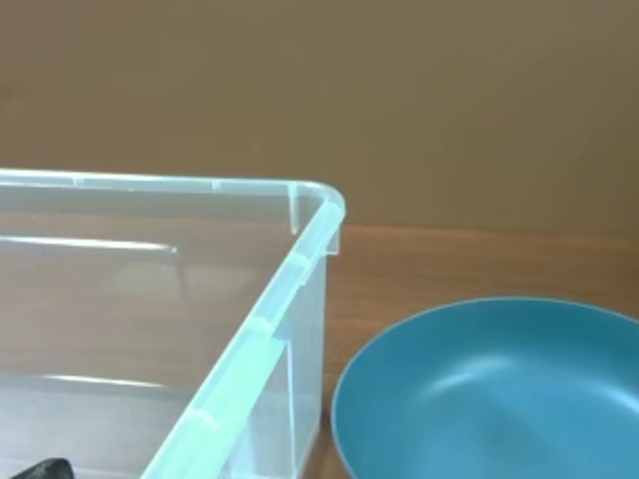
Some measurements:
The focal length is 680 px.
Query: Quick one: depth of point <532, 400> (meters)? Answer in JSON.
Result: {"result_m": 0.386}
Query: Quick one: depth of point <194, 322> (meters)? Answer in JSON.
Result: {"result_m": 0.406}
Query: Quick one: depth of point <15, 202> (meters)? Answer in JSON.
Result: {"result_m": 0.403}
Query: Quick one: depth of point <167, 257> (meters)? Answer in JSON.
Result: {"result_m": 0.393}
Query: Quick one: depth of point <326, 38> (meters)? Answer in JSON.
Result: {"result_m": 0.575}
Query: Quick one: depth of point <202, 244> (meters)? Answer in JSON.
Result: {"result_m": 0.384}
